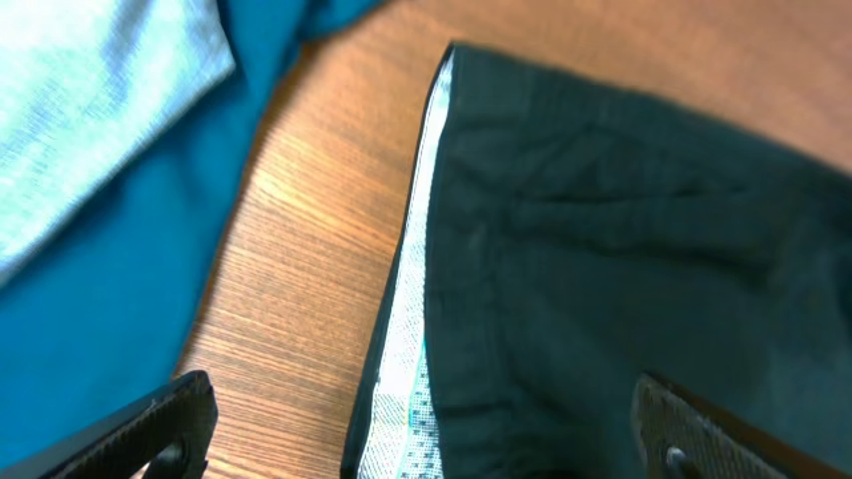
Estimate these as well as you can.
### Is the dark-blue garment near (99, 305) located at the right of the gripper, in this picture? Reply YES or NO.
NO.

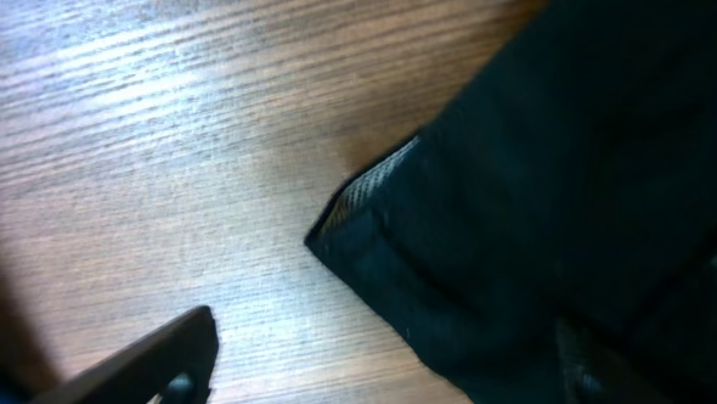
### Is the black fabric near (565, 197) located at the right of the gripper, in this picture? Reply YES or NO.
YES.

